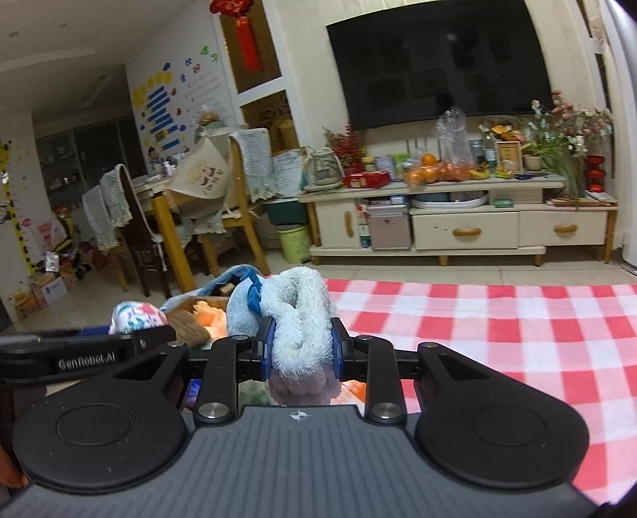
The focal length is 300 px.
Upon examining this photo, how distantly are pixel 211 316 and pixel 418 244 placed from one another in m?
1.182

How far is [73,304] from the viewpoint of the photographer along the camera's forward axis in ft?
6.954

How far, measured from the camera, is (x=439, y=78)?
1189 millimetres

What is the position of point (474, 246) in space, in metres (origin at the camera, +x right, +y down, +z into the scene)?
(0.788, -0.032, 1.226)

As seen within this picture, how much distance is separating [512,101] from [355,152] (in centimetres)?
92.6

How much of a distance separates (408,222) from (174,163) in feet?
4.594

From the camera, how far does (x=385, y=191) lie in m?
1.349

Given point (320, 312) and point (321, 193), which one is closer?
point (320, 312)

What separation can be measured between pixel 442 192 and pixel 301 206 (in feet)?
2.587

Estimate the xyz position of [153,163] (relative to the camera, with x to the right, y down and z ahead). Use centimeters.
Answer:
(-153.4, -91.3, 261.1)

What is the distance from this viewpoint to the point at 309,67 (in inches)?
60.24

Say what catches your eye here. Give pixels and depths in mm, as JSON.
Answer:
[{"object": "fluffy toy", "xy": [298, 314], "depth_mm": 128}]

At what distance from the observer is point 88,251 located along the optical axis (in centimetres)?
292.0

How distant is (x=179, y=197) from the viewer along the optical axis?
5.120ft

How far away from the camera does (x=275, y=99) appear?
1.727m

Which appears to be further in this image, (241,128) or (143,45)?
(143,45)

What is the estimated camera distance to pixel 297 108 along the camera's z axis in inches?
66.23

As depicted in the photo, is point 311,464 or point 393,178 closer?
point 311,464
